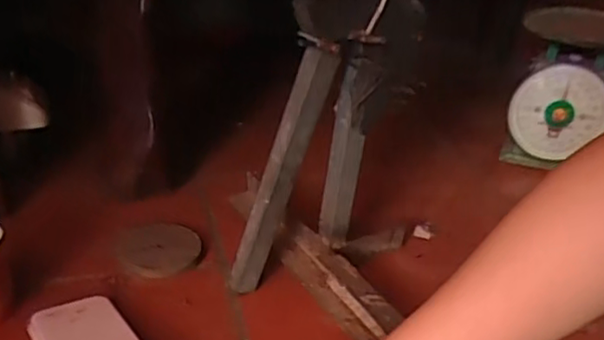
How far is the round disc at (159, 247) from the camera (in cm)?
77.9
